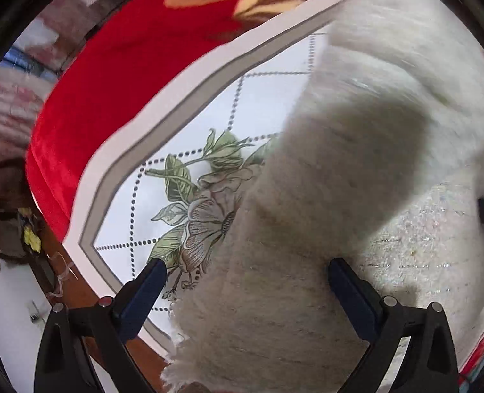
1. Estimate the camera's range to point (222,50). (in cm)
12.2 cm
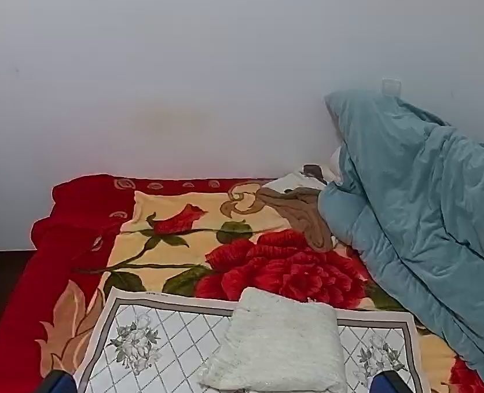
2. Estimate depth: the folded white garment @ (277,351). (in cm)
73.9 cm
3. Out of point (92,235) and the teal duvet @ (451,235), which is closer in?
the teal duvet @ (451,235)
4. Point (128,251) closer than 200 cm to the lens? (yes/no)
yes
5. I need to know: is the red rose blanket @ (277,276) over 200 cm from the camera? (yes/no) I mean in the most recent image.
no
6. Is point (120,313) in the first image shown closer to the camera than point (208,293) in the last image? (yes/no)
yes
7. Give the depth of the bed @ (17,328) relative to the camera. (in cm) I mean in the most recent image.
75.0 cm
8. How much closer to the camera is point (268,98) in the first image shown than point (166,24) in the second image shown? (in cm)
93.7 cm
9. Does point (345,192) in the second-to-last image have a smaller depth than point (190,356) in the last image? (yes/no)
yes
